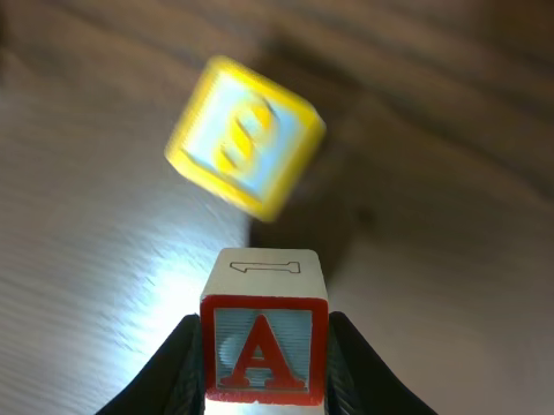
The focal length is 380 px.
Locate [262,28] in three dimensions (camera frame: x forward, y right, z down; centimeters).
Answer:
(11.6, -0.5, -5.6)

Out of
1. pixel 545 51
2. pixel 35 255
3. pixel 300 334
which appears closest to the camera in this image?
pixel 300 334

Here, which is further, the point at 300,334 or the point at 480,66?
the point at 480,66

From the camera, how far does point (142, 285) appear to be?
133mm

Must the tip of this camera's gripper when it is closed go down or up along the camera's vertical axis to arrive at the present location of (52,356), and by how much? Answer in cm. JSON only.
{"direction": "down", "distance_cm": 2.4}

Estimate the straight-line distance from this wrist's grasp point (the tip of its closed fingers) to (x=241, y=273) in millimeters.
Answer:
18

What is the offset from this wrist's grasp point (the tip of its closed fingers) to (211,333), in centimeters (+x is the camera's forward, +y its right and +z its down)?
(-0.7, -1.0, -0.5)

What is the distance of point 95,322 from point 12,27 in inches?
4.24

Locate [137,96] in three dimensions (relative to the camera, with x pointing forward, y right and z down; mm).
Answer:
(122, -46, -37)

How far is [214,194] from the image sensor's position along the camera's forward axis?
126 millimetres

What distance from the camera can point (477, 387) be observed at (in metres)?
0.131

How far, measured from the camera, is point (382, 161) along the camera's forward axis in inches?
4.75

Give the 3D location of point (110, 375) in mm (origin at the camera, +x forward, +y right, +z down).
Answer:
(140, -64, 64)

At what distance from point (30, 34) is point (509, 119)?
0.157m

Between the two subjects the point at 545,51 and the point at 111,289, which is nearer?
the point at 545,51

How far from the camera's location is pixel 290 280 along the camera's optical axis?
0.097 m

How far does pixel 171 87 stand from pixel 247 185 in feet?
0.164

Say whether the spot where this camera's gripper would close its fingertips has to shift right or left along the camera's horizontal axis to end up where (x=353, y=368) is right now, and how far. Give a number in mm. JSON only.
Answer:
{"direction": "right", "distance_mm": 19}

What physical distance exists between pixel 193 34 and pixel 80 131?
5.1 cm

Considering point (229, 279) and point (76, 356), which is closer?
point (229, 279)

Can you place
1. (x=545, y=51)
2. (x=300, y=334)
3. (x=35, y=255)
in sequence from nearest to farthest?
1. (x=300, y=334)
2. (x=545, y=51)
3. (x=35, y=255)

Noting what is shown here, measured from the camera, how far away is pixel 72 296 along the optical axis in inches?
5.34

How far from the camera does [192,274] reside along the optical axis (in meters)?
0.131

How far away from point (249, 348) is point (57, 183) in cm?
9.3

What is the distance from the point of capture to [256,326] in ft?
0.286

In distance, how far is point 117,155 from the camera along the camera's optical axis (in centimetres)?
12.6
